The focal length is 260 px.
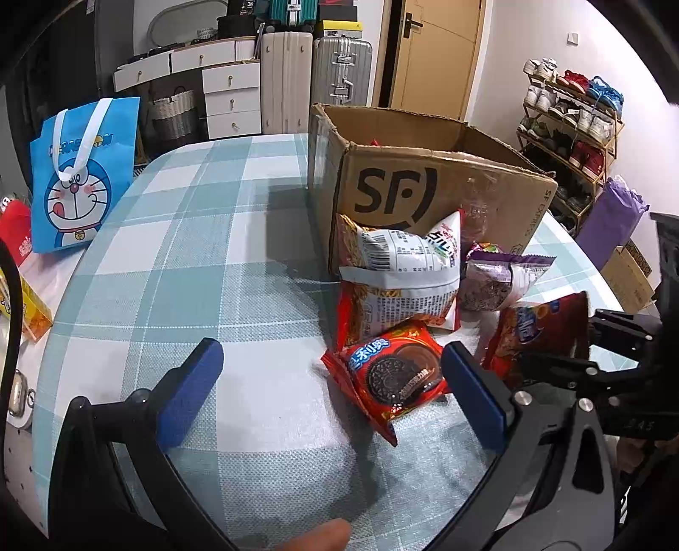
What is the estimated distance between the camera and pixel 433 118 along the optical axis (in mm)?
247

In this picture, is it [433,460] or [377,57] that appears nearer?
[433,460]

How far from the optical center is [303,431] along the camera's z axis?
0.12m

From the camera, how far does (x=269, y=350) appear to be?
0.15 metres

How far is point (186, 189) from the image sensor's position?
0.945ft

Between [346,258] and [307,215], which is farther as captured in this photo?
[307,215]

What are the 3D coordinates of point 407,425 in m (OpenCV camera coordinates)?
(0.042, 0.089, 0.122)

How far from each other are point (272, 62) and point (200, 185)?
55.21 inches

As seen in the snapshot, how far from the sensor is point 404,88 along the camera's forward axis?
1.72m

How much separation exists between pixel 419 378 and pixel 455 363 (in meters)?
0.03

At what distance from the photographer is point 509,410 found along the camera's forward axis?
2.24 inches

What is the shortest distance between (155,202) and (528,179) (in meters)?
0.38

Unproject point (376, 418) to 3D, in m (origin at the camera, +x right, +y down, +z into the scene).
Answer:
(0.021, 0.073, 0.108)

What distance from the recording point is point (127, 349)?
134mm

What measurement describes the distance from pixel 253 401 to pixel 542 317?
0.552 feet

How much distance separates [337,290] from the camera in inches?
7.56

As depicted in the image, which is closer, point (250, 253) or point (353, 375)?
point (353, 375)

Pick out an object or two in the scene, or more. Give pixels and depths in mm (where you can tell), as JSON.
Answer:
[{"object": "wooden door", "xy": [432, 55], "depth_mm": 1551}, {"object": "blue cartoon tote", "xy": [80, 178]}, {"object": "white-and-red noodle bag", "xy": [399, 276], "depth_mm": 127}, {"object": "shoe rack", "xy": [569, 123]}]
